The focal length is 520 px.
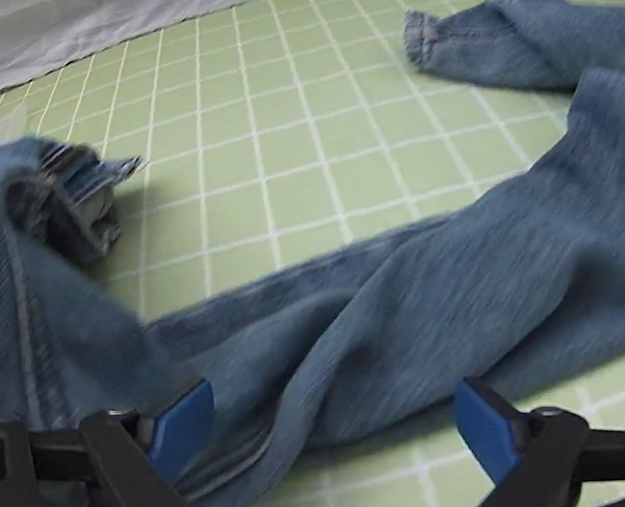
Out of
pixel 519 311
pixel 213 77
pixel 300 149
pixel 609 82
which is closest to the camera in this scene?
pixel 519 311

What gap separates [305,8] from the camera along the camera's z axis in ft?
1.51

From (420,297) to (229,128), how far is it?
20.7 cm

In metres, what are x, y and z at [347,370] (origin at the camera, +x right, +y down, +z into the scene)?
(0.013, 0.045, 0.196)

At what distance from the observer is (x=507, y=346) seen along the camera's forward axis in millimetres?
195

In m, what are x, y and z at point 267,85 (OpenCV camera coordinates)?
(-0.034, -0.127, 0.379)

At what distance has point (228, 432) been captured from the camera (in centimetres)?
19.3

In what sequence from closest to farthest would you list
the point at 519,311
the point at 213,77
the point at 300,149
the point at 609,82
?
the point at 519,311 → the point at 609,82 → the point at 300,149 → the point at 213,77

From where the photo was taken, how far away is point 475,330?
196mm

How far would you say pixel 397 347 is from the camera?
0.20m

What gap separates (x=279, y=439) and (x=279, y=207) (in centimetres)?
14.7

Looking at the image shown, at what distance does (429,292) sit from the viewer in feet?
0.67

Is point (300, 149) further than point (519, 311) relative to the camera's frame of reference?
Yes

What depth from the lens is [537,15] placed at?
0.30 metres

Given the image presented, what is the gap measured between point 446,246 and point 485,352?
0.149 feet

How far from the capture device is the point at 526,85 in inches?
12.79

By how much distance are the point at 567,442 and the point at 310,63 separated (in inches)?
14.36

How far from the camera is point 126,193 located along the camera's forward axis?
32.9 cm

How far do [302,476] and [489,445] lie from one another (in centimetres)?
12.0

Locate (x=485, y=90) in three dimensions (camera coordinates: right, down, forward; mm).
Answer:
(118, -113, 335)

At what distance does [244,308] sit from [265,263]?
35 millimetres

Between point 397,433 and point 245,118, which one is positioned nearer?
point 397,433
